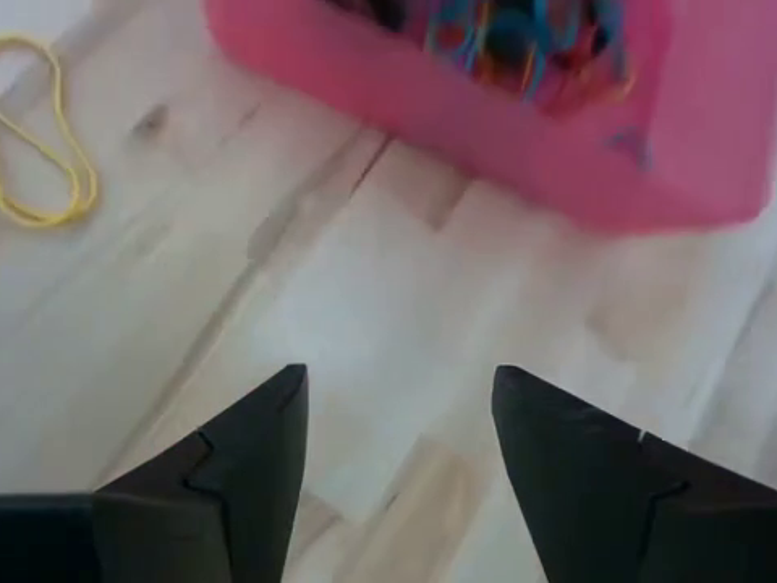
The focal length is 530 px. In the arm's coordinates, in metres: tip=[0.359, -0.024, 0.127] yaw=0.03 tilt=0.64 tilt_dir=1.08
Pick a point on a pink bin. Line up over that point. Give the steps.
Pink bin: pixel (709, 46)
Going straight down, the gripper lands at: (285, 394)
Offset right in the image ≈ 0.227 m
Offset up in the image ≈ 0.188 m
Image right, in the arm's axes = (cos(yaw), sin(yaw)) = (cos(0.03), sin(0.03)) = (1.000, 0.030)
Image up, in the arm's axes = (-sin(yaw), cos(yaw)) = (-0.030, 1.000)
Move = offset right × image right + offset up × image up = 0.227 × (1.000, 0.030) + 0.188 × (-0.030, 1.000) = (0.221, 0.195) m
Goal = tip + move = (0.359, -0.024) + (0.221, 0.195) = (0.580, 0.171) m
Length of the move = √(0.221² + 0.195²) = 0.295 m
Lined up already (within 0.02 m)? 0.295 ≥ 0.02, so no
